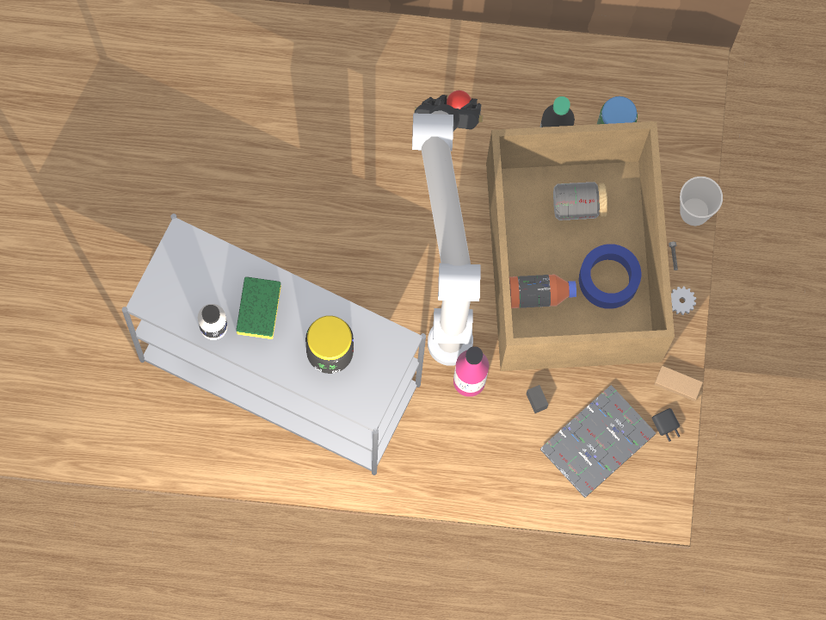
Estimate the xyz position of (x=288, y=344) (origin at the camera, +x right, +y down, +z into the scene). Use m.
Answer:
(-0.212, 0.059, 4.858)

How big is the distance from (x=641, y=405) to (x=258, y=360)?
0.808 m

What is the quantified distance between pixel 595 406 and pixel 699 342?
23.2 centimetres

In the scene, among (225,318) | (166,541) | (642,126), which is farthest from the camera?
(166,541)

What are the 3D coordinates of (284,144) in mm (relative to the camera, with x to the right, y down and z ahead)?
(-242, -312, 5369)

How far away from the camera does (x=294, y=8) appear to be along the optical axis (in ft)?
17.814

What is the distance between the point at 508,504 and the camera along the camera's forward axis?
522.3cm

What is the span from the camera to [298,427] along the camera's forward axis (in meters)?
5.229

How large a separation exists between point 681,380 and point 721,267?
3.228 feet

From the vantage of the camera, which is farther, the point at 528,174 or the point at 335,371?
the point at 528,174

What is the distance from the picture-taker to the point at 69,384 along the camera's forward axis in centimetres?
525.7

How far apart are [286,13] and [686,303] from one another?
3.083 feet

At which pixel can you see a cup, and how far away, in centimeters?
(699,200), 535.6 centimeters

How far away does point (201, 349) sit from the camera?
5.056 metres

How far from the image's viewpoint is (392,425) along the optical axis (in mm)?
5233

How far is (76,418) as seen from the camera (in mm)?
5243

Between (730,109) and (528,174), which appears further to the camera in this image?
(730,109)

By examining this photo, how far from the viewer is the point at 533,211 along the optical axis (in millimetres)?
5346
